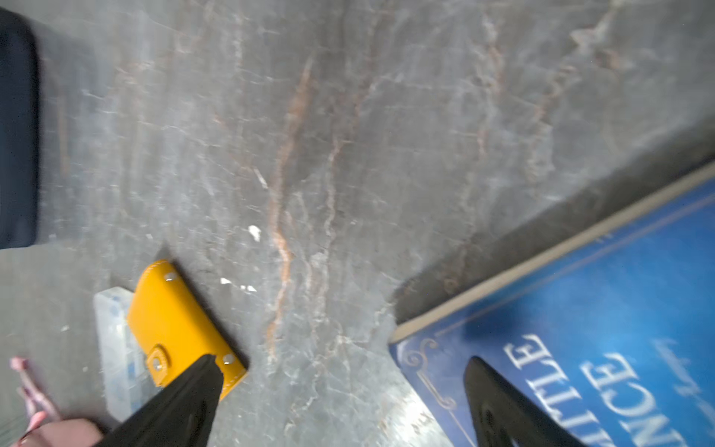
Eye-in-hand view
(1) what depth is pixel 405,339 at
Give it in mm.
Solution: 116 mm
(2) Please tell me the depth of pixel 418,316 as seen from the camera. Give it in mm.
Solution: 131 mm
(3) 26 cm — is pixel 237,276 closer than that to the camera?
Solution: yes
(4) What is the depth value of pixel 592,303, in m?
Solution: 0.091 m
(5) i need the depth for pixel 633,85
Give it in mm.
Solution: 88 mm
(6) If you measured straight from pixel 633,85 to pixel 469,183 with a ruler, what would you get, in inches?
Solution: 2.3 in
